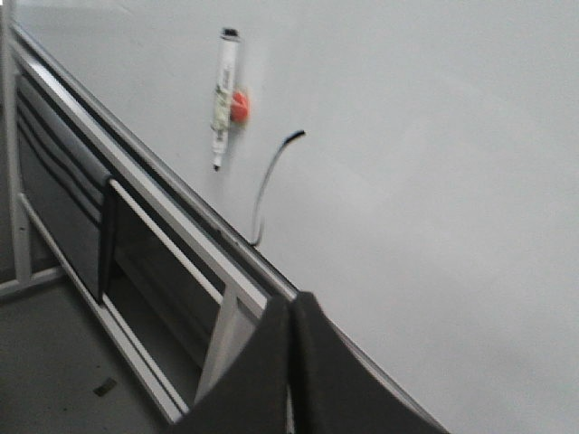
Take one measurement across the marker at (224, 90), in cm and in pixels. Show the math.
True size ≈ 13.6 cm
Endpoints: (216, 170), (231, 29)
Size in pixels = √((231 - 216)² + (170 - 29)²) = 142 px
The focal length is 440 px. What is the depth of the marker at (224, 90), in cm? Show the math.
Depth = focal length × true size / size in pixels = 440 × 13.6 / 142 = 42.1 cm
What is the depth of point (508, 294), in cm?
28.5
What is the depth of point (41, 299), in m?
1.307
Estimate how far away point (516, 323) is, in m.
0.287
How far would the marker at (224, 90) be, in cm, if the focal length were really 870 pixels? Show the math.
Depth = focal length × true size / size in pixels = 870 × 13.6 / 142 = 83.3 cm
